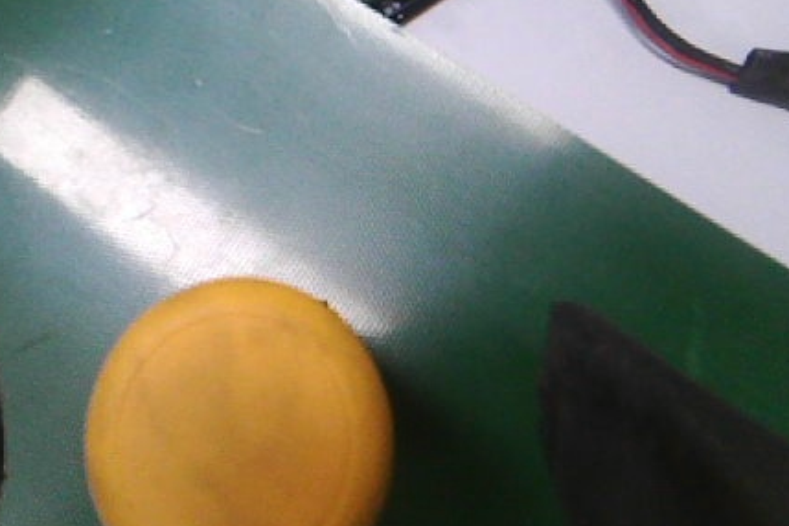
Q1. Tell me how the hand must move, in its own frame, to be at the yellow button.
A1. left by 6 mm, then down by 8 mm, then forward by 2 mm

